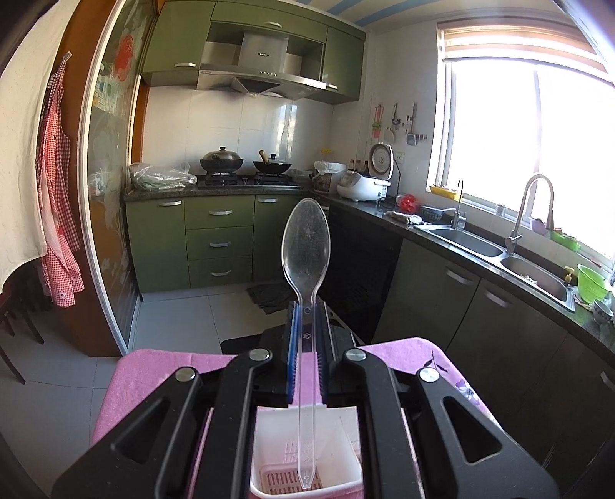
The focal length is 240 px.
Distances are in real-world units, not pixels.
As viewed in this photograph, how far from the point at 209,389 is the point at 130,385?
0.33 m

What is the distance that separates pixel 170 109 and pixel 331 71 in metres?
1.34

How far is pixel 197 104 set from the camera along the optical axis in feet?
4.96

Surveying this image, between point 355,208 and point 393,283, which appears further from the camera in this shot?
point 355,208

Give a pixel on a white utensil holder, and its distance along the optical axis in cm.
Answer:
(338, 441), 22.5 cm

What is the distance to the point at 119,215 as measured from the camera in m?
1.09

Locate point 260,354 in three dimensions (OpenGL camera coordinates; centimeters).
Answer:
(-1.6, -3.6, -7.6)

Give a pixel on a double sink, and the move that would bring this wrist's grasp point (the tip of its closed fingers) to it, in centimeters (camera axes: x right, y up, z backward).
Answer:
[499,250], offset (95.1, 4.2, -73.6)

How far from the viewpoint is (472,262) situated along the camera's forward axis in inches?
26.64

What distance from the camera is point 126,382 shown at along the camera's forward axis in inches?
9.46

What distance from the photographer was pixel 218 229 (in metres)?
1.50

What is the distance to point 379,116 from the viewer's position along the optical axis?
1.64 meters

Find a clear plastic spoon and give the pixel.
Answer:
(306, 245)

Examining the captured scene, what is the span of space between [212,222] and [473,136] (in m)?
1.84

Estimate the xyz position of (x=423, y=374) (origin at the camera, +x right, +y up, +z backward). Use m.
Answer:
(0.040, -0.042, -0.066)

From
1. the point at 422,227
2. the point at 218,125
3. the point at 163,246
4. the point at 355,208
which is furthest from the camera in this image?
the point at 218,125

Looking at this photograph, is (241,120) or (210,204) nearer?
(210,204)

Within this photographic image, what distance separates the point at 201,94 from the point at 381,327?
6.976 feet

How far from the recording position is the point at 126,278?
1.18 metres

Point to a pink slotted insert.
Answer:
[280,479]

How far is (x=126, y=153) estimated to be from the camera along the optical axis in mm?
1131
